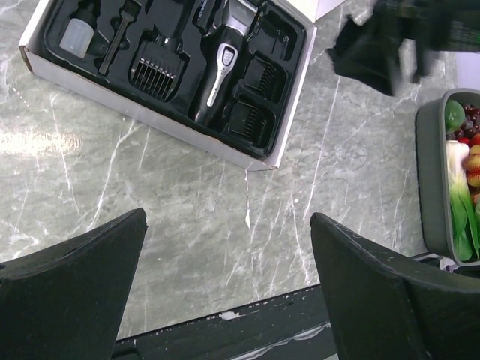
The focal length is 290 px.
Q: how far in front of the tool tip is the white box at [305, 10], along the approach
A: 34.0cm
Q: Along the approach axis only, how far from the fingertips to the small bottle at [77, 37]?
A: 18.3cm
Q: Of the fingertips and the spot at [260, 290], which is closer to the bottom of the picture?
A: the spot at [260, 290]
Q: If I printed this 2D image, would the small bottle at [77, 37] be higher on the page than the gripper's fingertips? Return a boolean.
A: true
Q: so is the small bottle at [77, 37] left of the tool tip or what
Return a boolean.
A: true
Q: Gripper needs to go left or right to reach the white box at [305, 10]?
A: right
